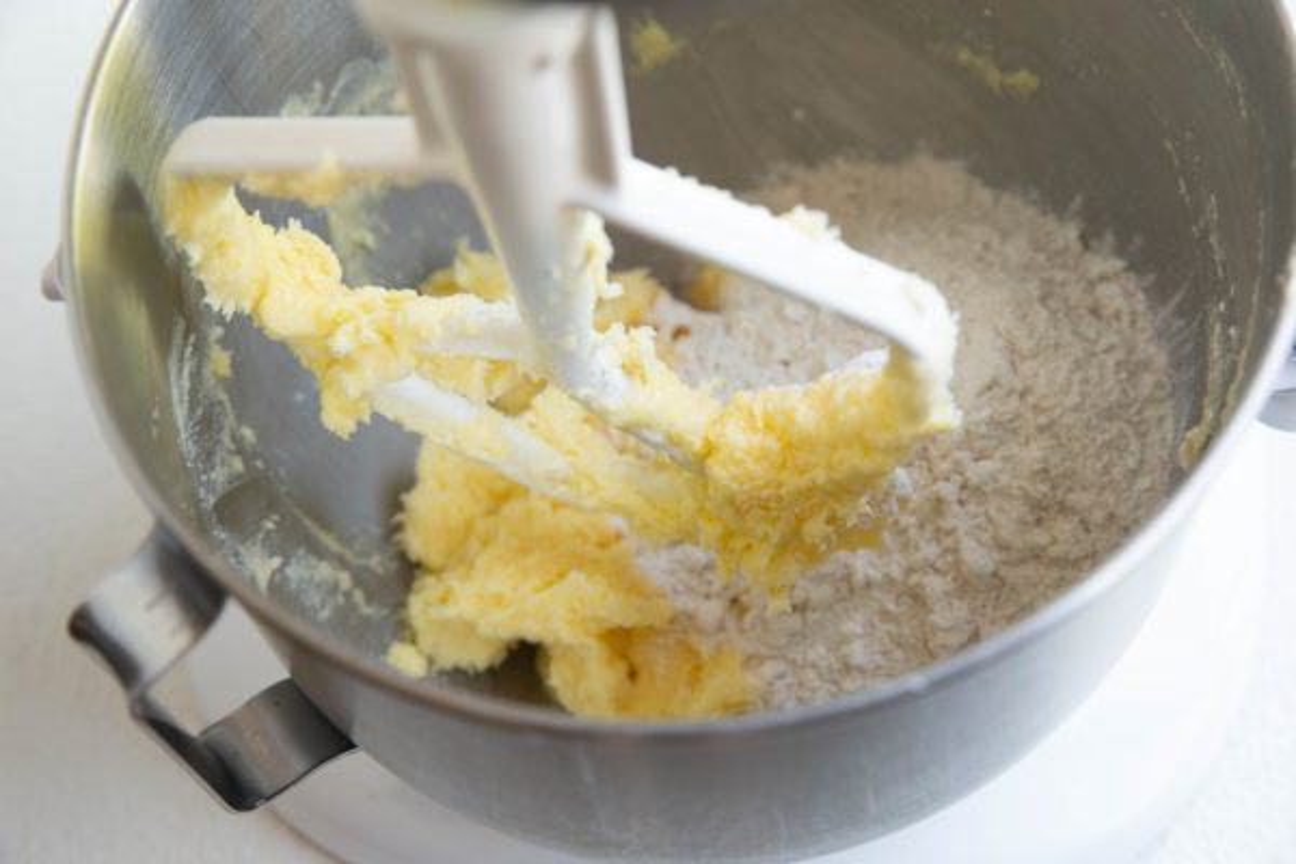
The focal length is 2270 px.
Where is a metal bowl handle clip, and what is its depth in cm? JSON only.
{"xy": [158, 640], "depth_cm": 37.6}
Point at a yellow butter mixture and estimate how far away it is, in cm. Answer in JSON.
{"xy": [573, 465], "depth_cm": 46.5}
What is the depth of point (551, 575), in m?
0.470
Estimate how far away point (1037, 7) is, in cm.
48.3
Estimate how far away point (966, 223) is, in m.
0.519
